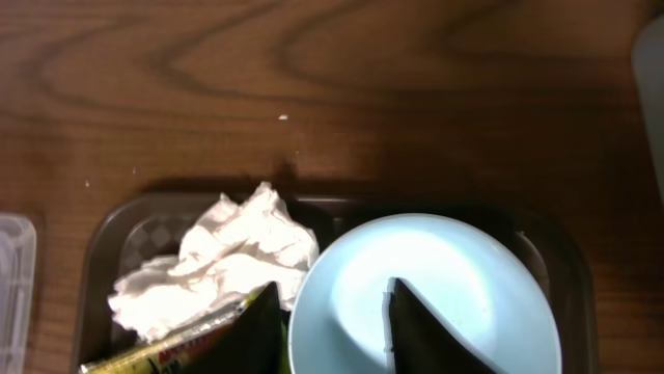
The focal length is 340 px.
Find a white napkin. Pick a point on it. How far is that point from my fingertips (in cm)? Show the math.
Where the fingertips would meet: at (328, 309), depth ≈ 9.5 cm
White napkin: at (247, 248), depth ≈ 18.5 cm
Ahead = object depth − fingertip depth = 18.5 − 9.5 = 9.0 cm
Right of the fingertips ≈ -4.5 cm
Down from the fingertips ≈ 0.0 cm
Total distance = √(ahead² + right² + down²) = √(9.0² + (-4.5)² + 0.0²) = 10.1 cm
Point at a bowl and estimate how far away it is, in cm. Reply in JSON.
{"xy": [475, 285], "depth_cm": 17.5}
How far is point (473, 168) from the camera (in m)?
0.207
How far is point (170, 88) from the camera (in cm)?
24.4
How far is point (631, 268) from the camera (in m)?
0.188
